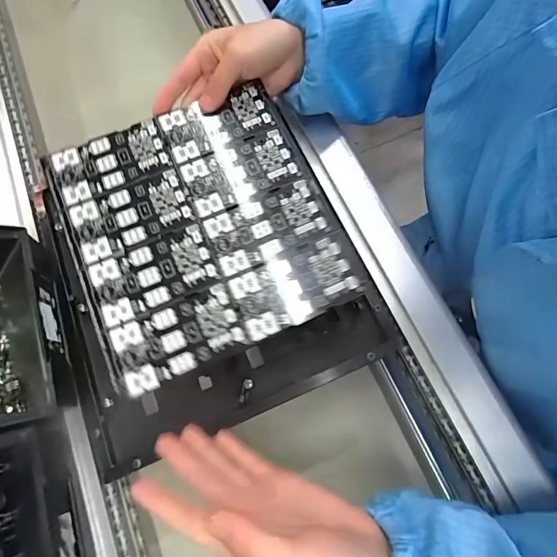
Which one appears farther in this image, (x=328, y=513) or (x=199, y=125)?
(x=199, y=125)

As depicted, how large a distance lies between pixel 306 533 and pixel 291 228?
20.9cm

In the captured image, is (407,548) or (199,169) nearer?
(407,548)

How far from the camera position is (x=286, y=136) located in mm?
327

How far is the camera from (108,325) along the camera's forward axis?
11.11 inches

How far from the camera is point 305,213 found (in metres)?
0.31

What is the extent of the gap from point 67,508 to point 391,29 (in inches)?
18.68

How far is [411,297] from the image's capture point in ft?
1.67

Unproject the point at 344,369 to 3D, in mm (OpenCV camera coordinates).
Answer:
(57, 78, 311)

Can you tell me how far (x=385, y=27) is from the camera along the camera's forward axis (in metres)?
0.34

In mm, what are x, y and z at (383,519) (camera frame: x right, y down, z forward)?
(63, 146, 219)

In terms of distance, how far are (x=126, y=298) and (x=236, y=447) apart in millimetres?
142

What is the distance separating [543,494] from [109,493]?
1.120 ft

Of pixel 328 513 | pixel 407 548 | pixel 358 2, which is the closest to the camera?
pixel 407 548

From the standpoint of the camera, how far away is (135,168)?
318mm

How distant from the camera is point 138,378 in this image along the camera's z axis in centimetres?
27.2

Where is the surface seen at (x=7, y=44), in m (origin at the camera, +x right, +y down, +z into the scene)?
(-0.378, -0.326, 0.505)

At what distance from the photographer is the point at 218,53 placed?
0.32 metres

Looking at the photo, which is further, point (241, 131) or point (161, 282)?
point (241, 131)

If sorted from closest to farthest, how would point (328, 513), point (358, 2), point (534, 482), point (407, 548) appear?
1. point (407, 548)
2. point (328, 513)
3. point (534, 482)
4. point (358, 2)

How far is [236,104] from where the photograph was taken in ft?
1.09

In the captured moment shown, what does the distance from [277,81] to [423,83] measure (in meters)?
0.17

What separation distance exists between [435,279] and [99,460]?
395mm
